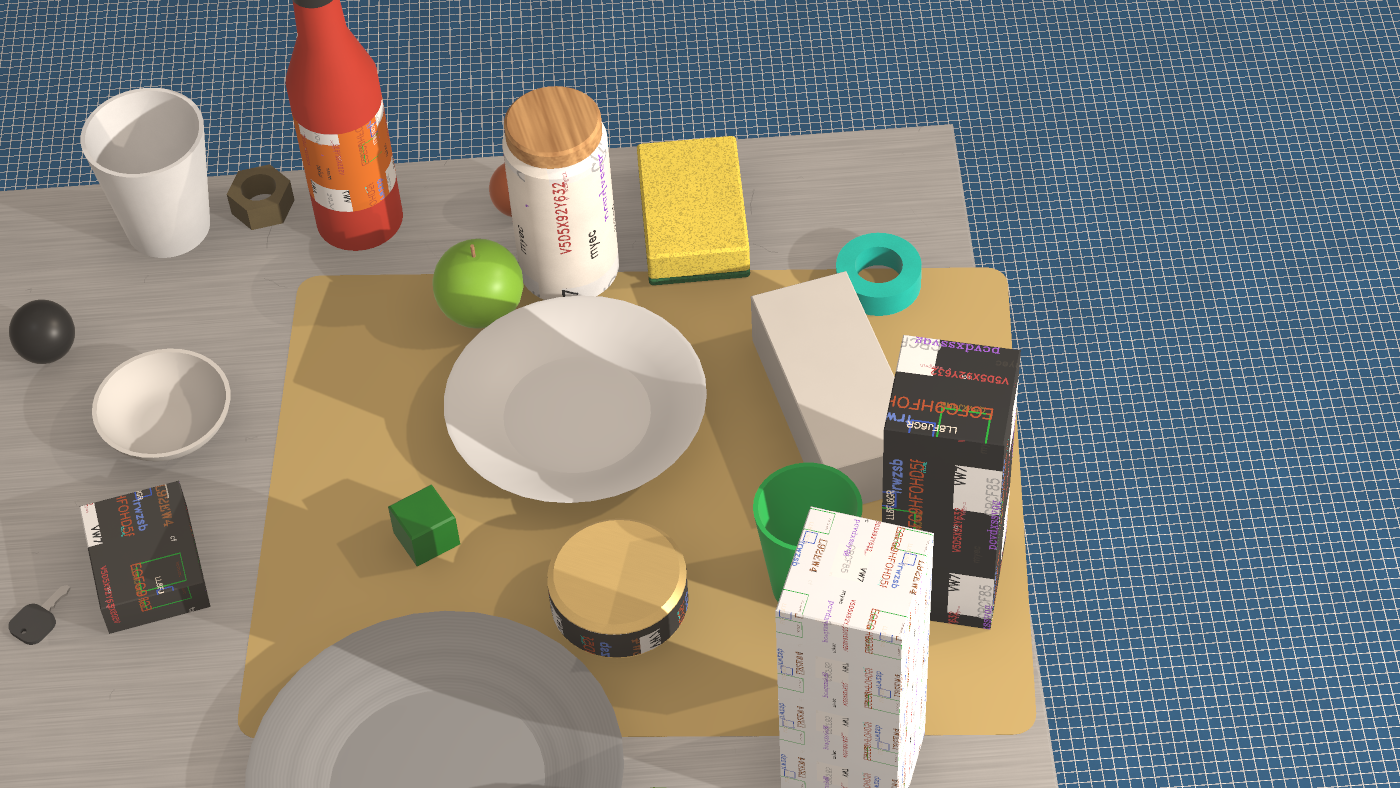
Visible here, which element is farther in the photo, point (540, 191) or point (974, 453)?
point (540, 191)

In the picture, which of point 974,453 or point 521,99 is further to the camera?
point 521,99

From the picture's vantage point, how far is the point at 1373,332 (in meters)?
2.942

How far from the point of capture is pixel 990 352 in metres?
1.609

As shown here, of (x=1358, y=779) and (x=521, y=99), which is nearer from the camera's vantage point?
(x=521, y=99)

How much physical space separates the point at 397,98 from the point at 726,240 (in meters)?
1.400

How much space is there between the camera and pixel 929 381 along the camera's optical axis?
1598 mm

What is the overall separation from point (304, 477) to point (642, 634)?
0.865ft

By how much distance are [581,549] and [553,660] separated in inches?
2.85

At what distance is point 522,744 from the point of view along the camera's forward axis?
1672 millimetres

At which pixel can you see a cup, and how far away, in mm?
(148,145), 1927 mm

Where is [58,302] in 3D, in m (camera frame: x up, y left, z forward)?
(0.062, 0.435, 1.907)

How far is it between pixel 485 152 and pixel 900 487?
1607 mm

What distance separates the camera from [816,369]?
178.5 cm

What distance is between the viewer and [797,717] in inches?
61.43

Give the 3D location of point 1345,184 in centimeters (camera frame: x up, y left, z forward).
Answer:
(22.9, -70.4, 307.1)

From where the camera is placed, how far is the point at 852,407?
5.792 feet

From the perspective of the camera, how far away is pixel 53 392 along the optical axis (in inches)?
73.17
